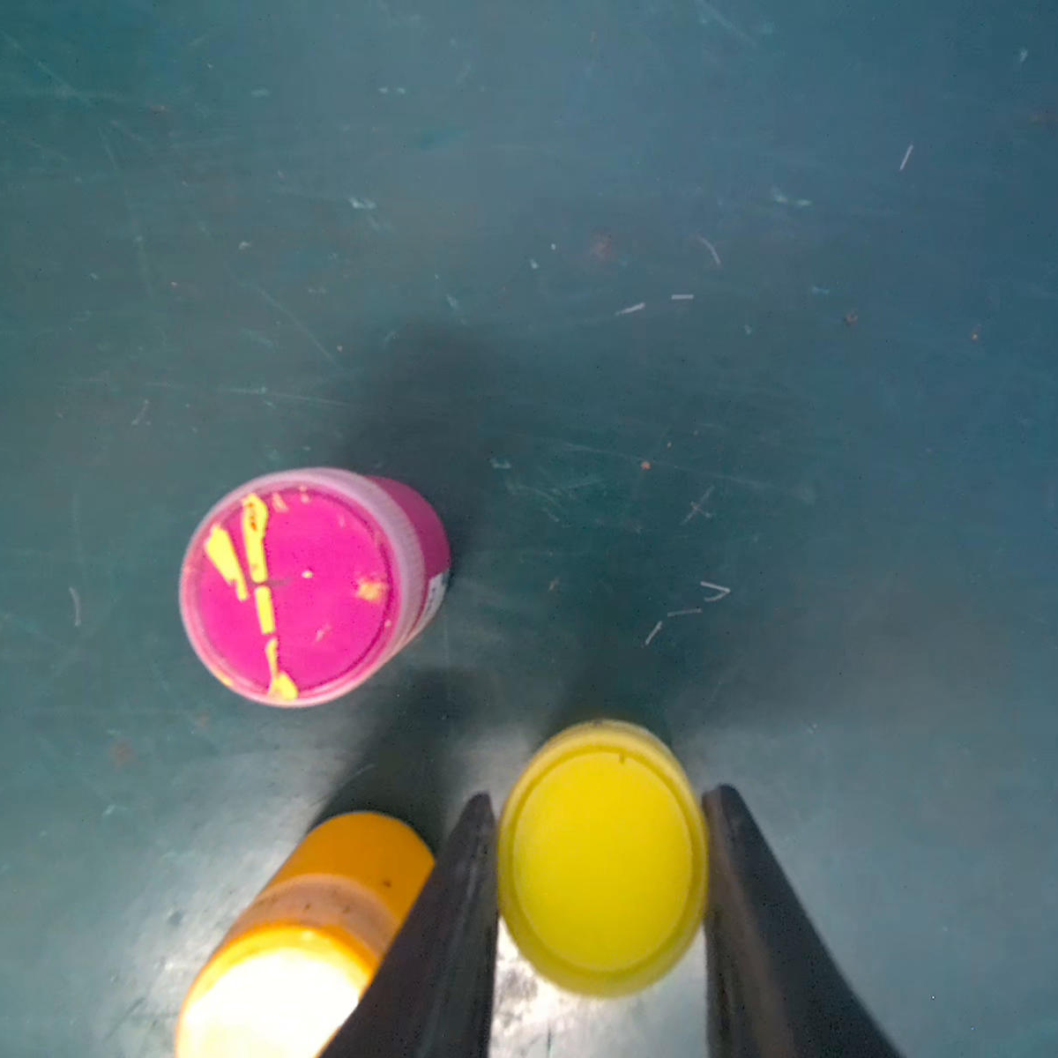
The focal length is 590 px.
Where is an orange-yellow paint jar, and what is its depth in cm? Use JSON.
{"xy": [313, 915], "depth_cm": 9.3}
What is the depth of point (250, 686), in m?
0.089
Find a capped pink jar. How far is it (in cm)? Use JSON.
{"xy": [301, 587], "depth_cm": 8.9}
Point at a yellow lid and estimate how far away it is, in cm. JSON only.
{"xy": [599, 857], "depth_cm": 8.8}
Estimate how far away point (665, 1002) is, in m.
0.125
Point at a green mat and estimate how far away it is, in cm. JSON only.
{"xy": [934, 368], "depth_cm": 13.0}
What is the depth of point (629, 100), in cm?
12.8
